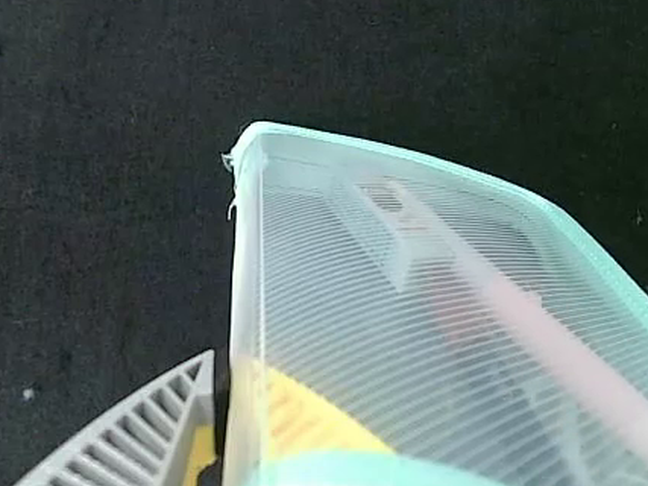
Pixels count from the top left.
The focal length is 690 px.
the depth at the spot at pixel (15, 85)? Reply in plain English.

Maybe 19.8 centimeters.

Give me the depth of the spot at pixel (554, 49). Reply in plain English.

Roughly 20.9 centimeters.

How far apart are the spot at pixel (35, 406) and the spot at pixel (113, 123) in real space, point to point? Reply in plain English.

~9.3 centimeters

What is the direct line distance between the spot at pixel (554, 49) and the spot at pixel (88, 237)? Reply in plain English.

~14.7 centimeters

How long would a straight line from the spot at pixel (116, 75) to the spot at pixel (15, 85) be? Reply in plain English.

About 3.0 centimeters, straight-line.

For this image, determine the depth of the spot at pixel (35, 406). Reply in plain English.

I'd estimate 21.1 centimeters.

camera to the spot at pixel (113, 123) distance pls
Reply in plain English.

The depth is 20.2 centimeters.

